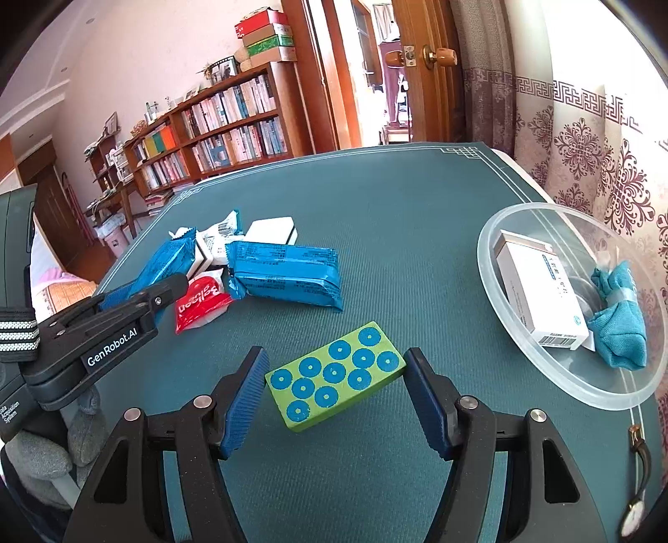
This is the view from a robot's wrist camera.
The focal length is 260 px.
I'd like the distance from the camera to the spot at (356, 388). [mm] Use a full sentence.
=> From where the picture was taken, the spot at (356, 388) is about 102 mm away.
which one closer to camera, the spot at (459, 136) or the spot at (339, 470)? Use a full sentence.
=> The spot at (459, 136) and the spot at (339, 470) differ in depth, and the closer of them is the spot at (339, 470).
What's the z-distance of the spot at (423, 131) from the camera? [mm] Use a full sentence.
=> Seen from the camera, the spot at (423, 131) lies at a depth of 518 mm.
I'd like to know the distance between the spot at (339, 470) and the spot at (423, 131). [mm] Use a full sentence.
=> distance from the spot at (339, 470) to the spot at (423, 131) is roughly 654 mm
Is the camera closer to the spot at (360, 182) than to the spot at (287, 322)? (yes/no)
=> no
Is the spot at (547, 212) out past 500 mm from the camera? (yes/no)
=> no
